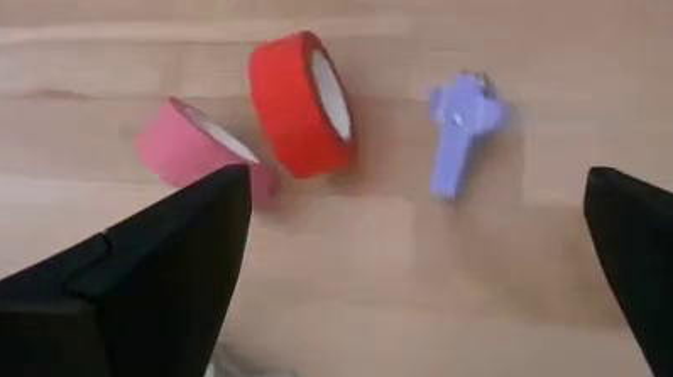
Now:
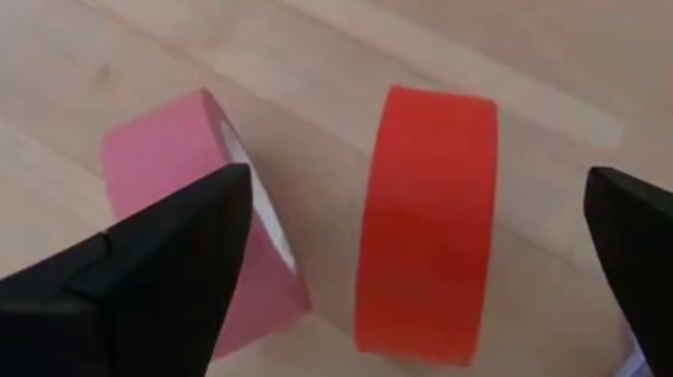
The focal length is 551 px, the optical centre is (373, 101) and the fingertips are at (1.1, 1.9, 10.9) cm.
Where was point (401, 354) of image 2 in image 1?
[323, 171]
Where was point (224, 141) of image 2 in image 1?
[198, 124]
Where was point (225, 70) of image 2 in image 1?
[191, 93]
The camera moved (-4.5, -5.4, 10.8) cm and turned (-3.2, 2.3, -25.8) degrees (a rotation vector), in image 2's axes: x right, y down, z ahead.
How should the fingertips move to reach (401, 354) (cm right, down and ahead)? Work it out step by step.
Match in image 1: (323, 171)
Lens distortion: small
Corrected for the turn = (323, 171) rotated by (3.2, -2.3, 25.8) degrees = (283, 108)
Shift in y = 108 - 354 = -246 px
Pixels from centre = 108 - 101 = 7 px
Depth = (focal length * move down - pixels from centre * move ahead) / shift = (551 * (-5.4) - 7 * 10.8) / (-246) = (-2975.4 - 75.6) / (-246) = -3051 / (-246) = 12.4 cm
Right of the camera = (x - centre x) * depth / focal length = (401 - 373) * 12.4 / 551 = 0.6 cm
Down from the camera = (y - centre y) * depth / focal length = (354 - 101) * 12.4 / 551 = 5.7 cm
From the fingertips = (right, down, depth) - fingertips = (0.6, 5.7, 12.4) - (1.1, 1.9, 10.9) = (-0.5, 3.8, 1.5) cm
Between the fingers? no
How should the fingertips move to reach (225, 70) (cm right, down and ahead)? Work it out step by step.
Match in image 1: (191, 93)
Lens distortion: small
Corrected for the turn = (191, 93) rotated by (3.2, -2.3, 25.8) degrees = (195, -22)
Shift in y = -22 - 70 = -92 px
Pixels from centre = -22 - 101 = -123 px
Depth = (focal length * move down - pixels from centre * move ahead) / shift = (551 * (-5.4) - (-123) * 10.8) / (-92) = (-2975.4 - (-1328.4)) / (-92) = -1647 / (-92) = 17.9 cm
Right of the camera = (x - centre x) * depth / focal length = (225 - 373) * 17.9 / 551 = -4.8 cm
Down from the camera = (y - centre y) * depth / focal length = (70 - 101) * 17.9 / 551 = -1.0 cm
From the fingertips = (right, down, depth) - fingertips = (-4.8, -1.0, 17.9) - (1.1, 1.9, 10.9) = (-5.9, -2.9, 7.0) cm
Between the fingers? no
